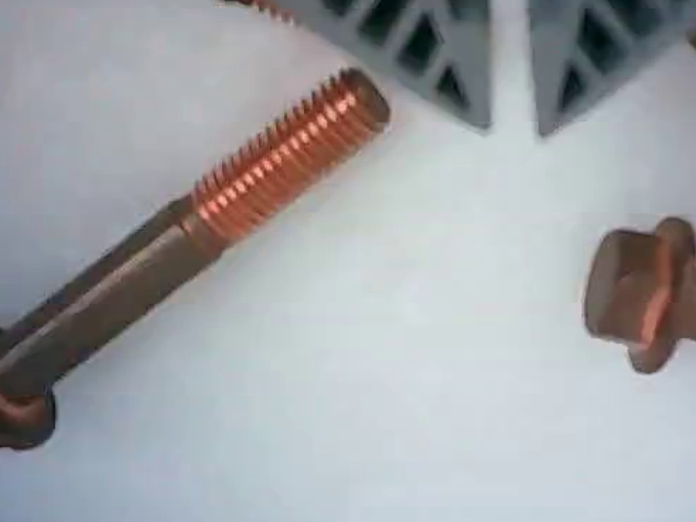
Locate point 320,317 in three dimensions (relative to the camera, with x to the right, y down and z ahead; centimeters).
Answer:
(-0.8, 1.7, 19.1)

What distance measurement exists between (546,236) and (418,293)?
0.047 m

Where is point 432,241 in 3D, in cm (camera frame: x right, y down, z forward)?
(2.6, -0.6, 20.6)

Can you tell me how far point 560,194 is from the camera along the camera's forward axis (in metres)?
0.217

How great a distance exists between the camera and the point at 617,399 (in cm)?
19.9

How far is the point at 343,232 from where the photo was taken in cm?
20.2

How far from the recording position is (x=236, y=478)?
0.568 feet

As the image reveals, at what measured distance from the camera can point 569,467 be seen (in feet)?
0.622

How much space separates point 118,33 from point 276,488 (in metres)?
0.154

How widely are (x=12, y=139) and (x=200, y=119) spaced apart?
5.8 centimetres

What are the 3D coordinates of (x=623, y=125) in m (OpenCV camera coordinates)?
(0.094, -0.047, 0.229)

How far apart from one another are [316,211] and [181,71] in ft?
0.215

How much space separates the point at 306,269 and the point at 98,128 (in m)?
0.080

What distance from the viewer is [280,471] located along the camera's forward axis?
0.175 meters

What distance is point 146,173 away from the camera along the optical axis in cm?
19.6

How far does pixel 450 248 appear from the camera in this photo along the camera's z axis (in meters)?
0.206

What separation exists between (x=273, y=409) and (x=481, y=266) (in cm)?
7.8

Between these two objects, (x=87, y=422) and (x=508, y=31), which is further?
(x=508, y=31)

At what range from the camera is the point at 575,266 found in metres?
0.211
